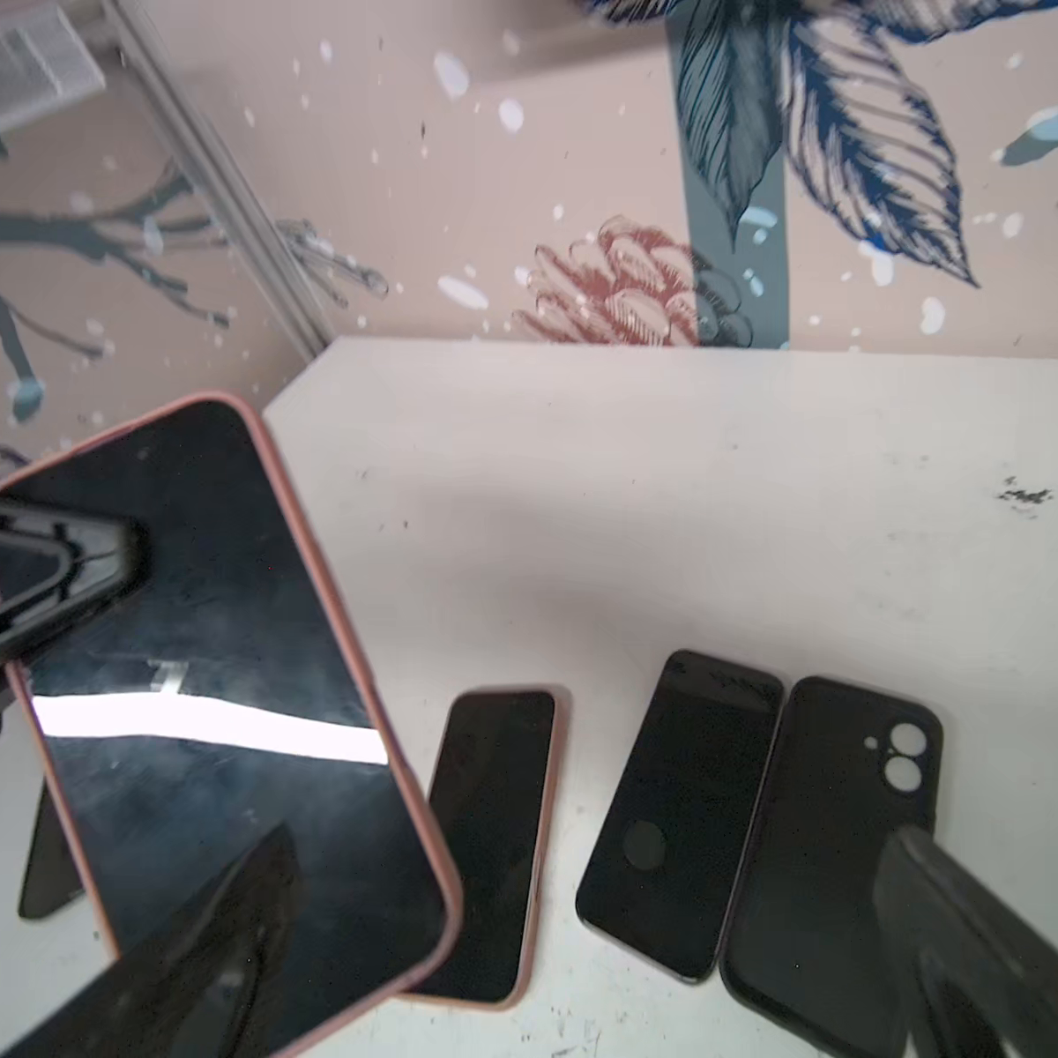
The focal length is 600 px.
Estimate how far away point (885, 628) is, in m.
0.348
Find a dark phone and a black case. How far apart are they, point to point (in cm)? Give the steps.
Dark phone: at (681, 806), depth ≈ 30.9 cm
Black case: at (838, 825), depth ≈ 28.7 cm
Gap across the image ≈ 7.3 cm
Depth gap = 30.9 - 28.7 = 2.2 cm
Straight-line distance = sqrt(gap across the image^2 + depth gap^2) = sqrt(7.3^2 + 2.2^2) = 7.6 cm
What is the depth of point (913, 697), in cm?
32.0
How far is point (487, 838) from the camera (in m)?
0.319
